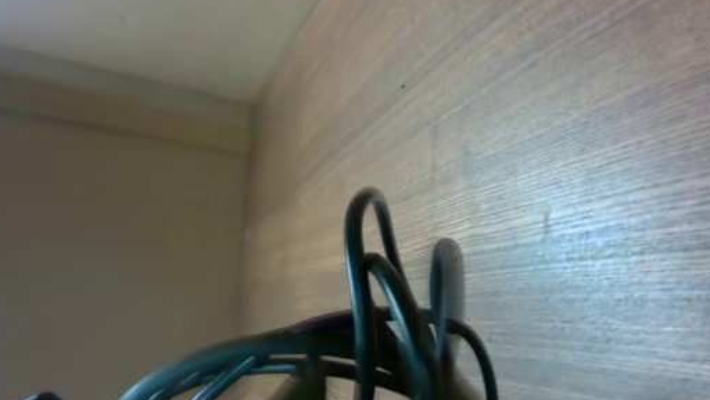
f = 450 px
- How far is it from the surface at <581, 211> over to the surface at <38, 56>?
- 90.7 cm
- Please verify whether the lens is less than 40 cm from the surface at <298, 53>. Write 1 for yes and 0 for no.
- 0
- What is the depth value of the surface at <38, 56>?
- 79.7 cm
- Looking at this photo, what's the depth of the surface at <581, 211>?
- 22.2 cm
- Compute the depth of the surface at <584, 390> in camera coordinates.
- 20.8 cm
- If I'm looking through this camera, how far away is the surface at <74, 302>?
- 75.5 cm
